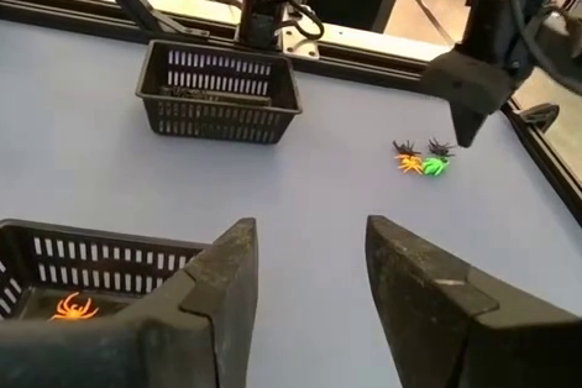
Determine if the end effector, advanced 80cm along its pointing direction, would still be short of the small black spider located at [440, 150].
No
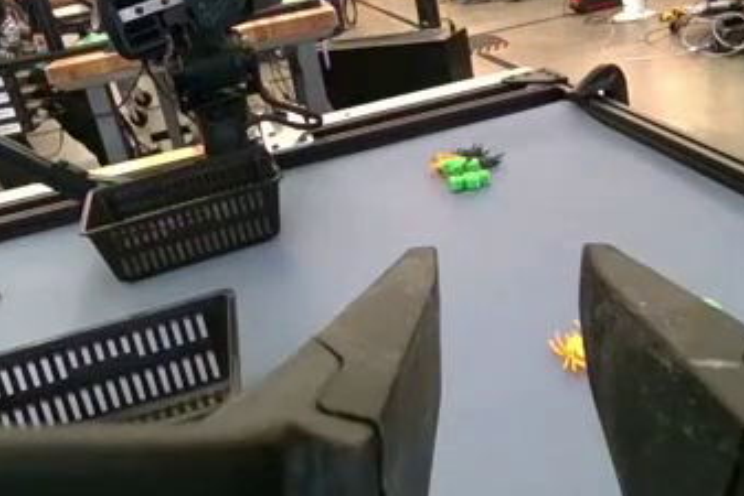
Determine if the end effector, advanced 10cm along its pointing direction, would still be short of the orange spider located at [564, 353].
Yes
